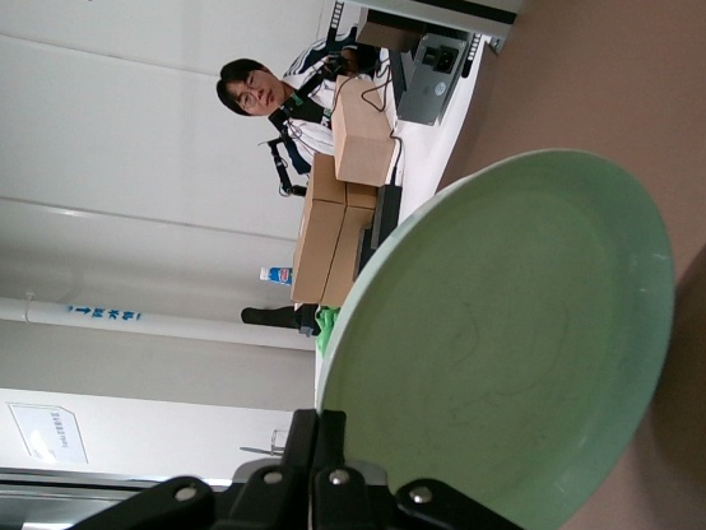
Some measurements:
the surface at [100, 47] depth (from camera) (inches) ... 76
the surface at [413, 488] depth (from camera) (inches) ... 4
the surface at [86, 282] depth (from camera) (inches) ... 104
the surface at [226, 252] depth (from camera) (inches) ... 103
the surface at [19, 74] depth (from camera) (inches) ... 78
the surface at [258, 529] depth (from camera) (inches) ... 4
